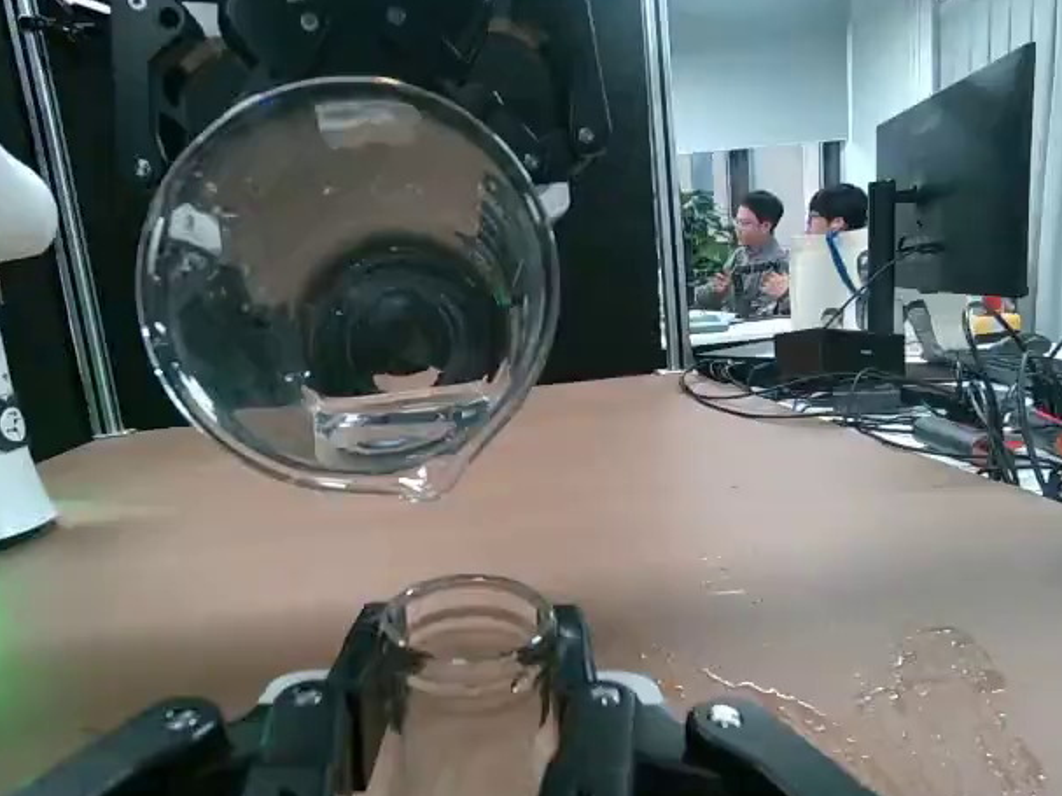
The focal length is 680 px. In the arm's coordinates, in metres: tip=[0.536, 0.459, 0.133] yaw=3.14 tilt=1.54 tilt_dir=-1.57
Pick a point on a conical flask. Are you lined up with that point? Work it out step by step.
Conical flask: at (473, 630)
Going straight down, the gripper lands at: (476, 638)
Gap right in the image ≈ -0.001 m
Gap up in the image ≈ 0.001 m
Image right, in the arm's axes = (cos(yaw), sin(yaw)) = (cos(3.14), sin(3.14)) = (-1.000, 0.002)
Image up, in the arm's axes = (-sin(yaw), cos(yaw)) = (-0.002, -1.000)
Move = gap right × image right + gap up × image up = -0.001 × (-1.000, 0.002) + 0.001 × (-0.002, -1.000) = (0.001, -0.001) m
Target = tip + move = (0.536, 0.459) + (0.001, -0.001) = (0.537, 0.458) m
Length of the move = √(0.001² + (-0.001)²) = 0.001 m
Lined up (within 0.02 m)? 0.001 < 0.02, so yes
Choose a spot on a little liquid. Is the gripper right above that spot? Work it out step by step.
Little liquid: at (399, 425)
Going straight down, the gripper lands at: (476, 638)
Gap right in the image ≈ -0.022 m
Gap up in the image ≈ 0.054 m
Image right, in the arm's axes = (cos(yaw), sin(yaw)) = (cos(3.14), sin(3.14)) = (-1.000, 0.002)
Image up, in the arm's axes = (-sin(yaw), cos(yaw)) = (-0.002, -1.000)
Move = gap right × image right + gap up × image up = -0.022 × (-1.000, 0.002) + 0.054 × (-0.002, -1.000) = (0.022, -0.054) m
Target = tip + move = (0.536, 0.459) + (0.022, -0.054) = (0.558, 0.405) m
Length of the move = √(0.022² + (-0.054)²) = 0.058 m
Lined up (within 0.02 m)? 0.058 ≥ 0.02, so no
